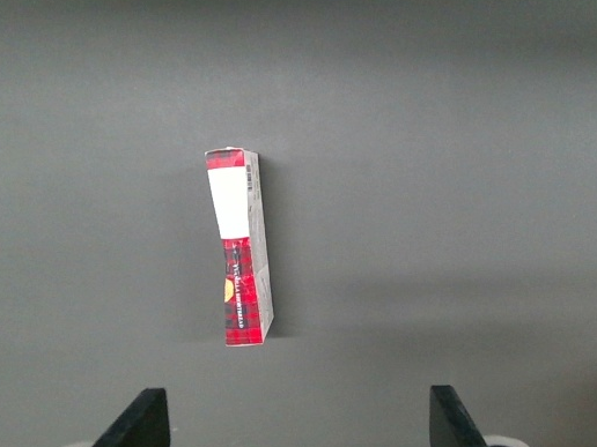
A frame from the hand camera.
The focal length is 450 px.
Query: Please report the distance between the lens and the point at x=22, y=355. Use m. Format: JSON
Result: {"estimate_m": 0.573}
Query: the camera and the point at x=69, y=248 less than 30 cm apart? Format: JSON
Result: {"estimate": false}
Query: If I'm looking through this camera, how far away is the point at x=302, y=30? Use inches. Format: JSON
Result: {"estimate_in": 19.8}
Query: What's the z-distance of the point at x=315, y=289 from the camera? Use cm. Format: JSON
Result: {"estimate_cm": 53.9}
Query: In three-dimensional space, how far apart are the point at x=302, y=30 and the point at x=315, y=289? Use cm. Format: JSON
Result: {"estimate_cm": 29.3}
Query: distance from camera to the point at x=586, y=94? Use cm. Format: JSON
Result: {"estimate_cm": 48.9}
